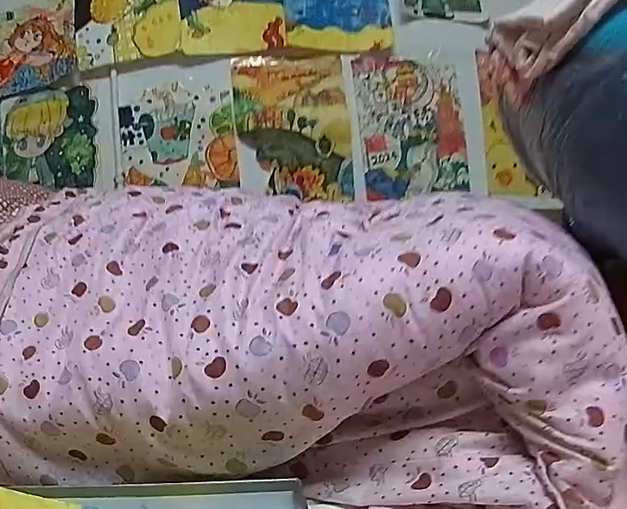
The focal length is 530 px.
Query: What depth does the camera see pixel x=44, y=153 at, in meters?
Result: Estimated at 1.139 m.
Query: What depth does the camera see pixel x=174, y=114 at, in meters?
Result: Estimated at 1.168 m.
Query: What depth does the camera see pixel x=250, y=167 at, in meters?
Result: Estimated at 1.192 m.
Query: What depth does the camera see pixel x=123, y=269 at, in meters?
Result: Estimated at 0.531 m.
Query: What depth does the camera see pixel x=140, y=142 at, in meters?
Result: Estimated at 1.163 m.
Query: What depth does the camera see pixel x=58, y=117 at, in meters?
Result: Estimated at 1.138 m.
